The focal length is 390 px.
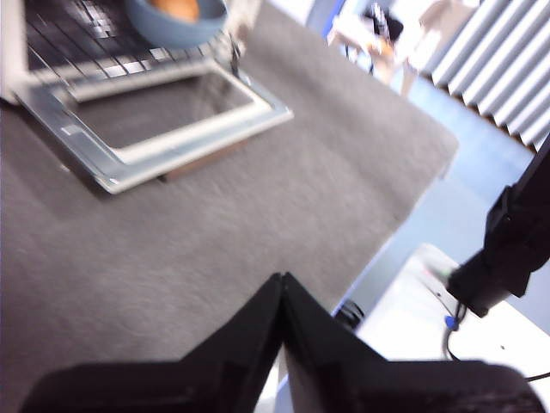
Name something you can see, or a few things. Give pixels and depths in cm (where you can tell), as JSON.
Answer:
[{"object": "potato", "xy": [178, 8]}, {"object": "oven door", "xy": [172, 159], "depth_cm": 40.0}, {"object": "bowl", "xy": [172, 30], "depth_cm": 49.2}]

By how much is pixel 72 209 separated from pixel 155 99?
0.212m

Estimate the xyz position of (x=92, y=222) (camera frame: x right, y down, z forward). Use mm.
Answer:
(-177, 14, 368)

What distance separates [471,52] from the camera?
2.997 m

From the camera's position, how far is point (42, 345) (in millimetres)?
290

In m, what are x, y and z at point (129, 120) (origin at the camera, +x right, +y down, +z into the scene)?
(-0.184, -0.105, 0.475)

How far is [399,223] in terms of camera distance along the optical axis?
545mm

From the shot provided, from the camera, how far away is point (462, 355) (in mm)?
431

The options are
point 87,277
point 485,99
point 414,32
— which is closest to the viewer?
point 87,277

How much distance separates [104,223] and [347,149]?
382mm

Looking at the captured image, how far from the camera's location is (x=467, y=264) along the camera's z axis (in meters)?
0.474

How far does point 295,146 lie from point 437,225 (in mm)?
1619

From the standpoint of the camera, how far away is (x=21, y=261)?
12.67 inches

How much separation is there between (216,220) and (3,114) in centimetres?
24.9

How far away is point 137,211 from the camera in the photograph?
39.6 centimetres

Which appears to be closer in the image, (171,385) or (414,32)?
(171,385)

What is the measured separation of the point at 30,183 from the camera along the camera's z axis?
0.371 metres

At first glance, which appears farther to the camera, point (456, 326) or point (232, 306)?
point (456, 326)
